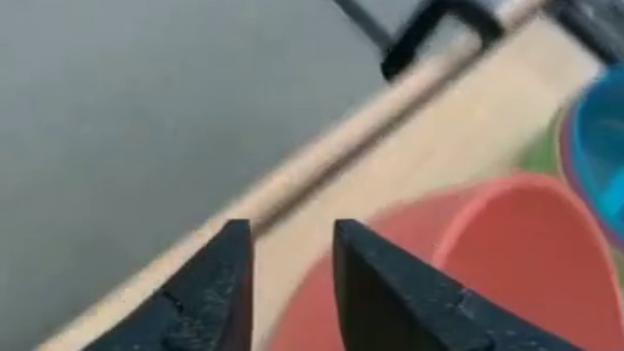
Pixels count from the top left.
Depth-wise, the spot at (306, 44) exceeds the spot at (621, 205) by 122.0 centimeters.
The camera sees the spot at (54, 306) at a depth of 111.3 centimeters.
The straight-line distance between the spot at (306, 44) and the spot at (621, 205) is 129.3 centimeters.
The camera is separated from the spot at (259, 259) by 29.4 centimeters.
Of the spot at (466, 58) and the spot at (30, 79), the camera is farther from the spot at (30, 79).
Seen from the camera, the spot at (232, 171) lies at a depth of 134.5 centimeters.
